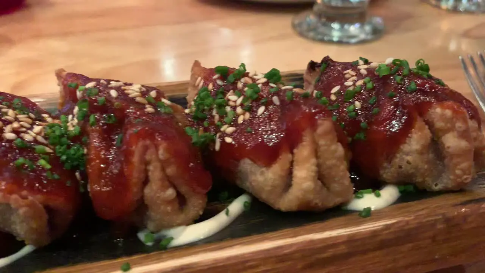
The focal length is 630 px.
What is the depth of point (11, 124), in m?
0.232
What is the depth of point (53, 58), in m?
0.399
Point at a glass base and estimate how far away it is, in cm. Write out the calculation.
Location: (337, 29)
Opposite edges: (291, 24), (382, 32)
Apparent span = √((382 − 291)² + (32 − 24)²) = 91 px
Physical span ≈ 6.5 cm
Depth = focal length × physical span / apparent span = 630 × 6.5 / 91 = 45.0 cm
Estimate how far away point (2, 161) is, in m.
0.218
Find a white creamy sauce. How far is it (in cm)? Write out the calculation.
Location: (202, 226)
Opposite edges: (147, 245), (250, 201)
Apparent span = √((250 − 147)² + (245 − 201)²) = 112 px
Physical span ≈ 4.1 cm
Depth = focal length × physical span / apparent span = 630 × 4.1 / 112 = 23.1 cm
